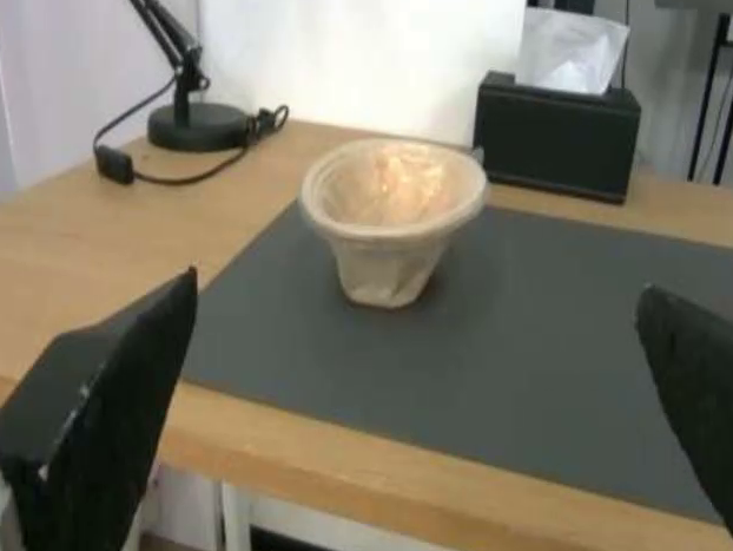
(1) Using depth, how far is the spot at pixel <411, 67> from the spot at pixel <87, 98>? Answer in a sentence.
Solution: The estimated distance from the spot at pixel <87, 98> to the spot at pixel <411, 67> is 58.7 cm.
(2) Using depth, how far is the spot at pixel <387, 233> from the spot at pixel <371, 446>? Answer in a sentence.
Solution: The estimated distance from the spot at pixel <371, 446> to the spot at pixel <387, 233> is 11.6 cm.
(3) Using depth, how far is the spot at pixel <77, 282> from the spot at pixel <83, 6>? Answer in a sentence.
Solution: The estimated distance from the spot at pixel <83, 6> to the spot at pixel <77, 282> is 66.3 cm.
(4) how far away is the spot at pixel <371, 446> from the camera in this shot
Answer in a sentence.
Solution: Seen from the camera, the spot at pixel <371, 446> lies at a depth of 34.1 cm.
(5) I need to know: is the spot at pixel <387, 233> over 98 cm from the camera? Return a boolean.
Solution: False
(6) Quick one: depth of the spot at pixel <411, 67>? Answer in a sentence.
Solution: Looking through the camera, the spot at pixel <411, 67> is about 89.9 cm away.
